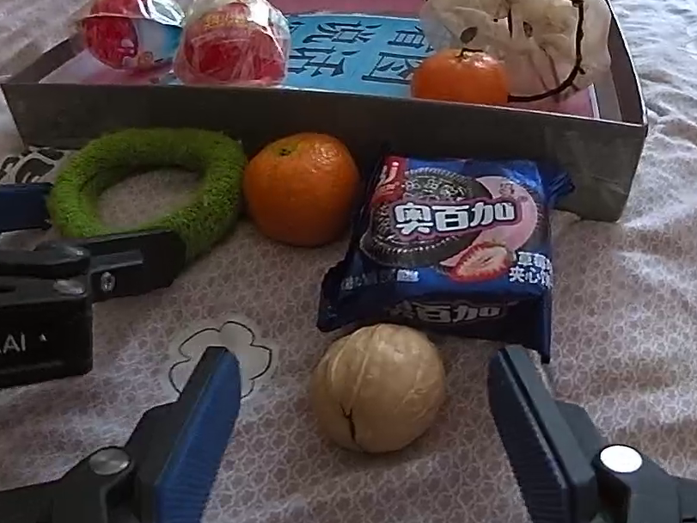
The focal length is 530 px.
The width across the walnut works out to 0.03 m.
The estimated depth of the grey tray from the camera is 0.18 m.
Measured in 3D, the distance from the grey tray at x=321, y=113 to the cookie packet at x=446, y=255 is 0.07 m.
